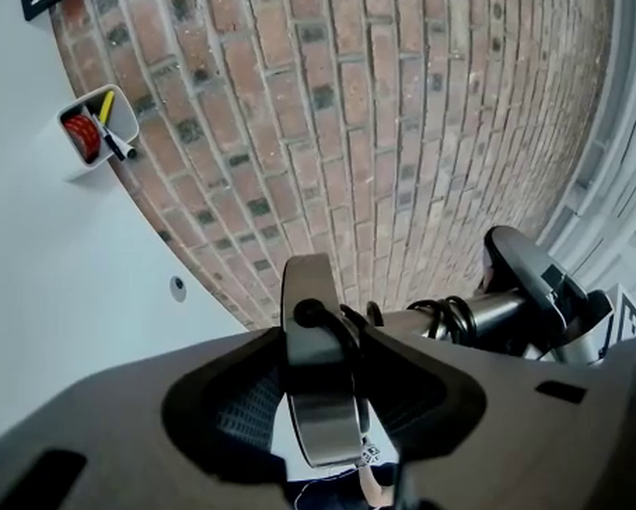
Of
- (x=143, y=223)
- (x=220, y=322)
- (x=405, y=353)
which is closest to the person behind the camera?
(x=405, y=353)

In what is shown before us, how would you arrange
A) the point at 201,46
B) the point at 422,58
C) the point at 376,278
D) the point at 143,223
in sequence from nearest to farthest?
the point at 201,46 → the point at 422,58 → the point at 143,223 → the point at 376,278

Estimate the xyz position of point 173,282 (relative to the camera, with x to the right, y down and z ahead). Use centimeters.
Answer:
(-31.4, 6.6, 41.3)

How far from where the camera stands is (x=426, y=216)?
1.891 feet

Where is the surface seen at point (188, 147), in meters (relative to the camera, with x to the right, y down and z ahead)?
(-0.225, -0.178, 0.301)

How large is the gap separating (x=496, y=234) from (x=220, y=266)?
0.563 metres

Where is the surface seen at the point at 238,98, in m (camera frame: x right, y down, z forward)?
(-0.127, -0.241, 0.266)

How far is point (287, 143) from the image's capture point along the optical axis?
0.341 m

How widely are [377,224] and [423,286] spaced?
0.556 meters

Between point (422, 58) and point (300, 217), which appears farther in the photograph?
point (300, 217)

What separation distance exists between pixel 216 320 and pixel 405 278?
2.254 feet

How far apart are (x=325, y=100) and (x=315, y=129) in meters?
0.054

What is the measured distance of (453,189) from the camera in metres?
0.520

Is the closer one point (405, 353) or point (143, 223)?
point (405, 353)

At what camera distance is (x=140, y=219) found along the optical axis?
344 millimetres

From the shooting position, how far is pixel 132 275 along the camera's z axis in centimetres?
30.2

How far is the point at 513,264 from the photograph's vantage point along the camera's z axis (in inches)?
5.82

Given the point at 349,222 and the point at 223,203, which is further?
the point at 349,222

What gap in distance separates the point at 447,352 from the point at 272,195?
0.406 meters

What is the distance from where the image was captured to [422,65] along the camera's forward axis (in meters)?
0.268

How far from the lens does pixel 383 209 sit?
0.514 m

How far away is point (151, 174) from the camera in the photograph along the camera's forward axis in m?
0.315

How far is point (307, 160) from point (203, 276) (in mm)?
415
